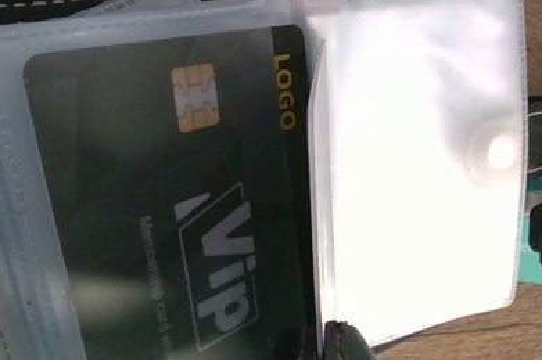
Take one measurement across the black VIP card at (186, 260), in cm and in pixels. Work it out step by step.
True size ≈ 4.6 cm
Opposite edges: (68, 274), (297, 247)
Size in the image = √((297 - 68)² + (274 - 247)²) = 231 px
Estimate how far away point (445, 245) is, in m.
0.15
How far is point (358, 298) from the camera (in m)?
0.14
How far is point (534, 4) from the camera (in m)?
0.17
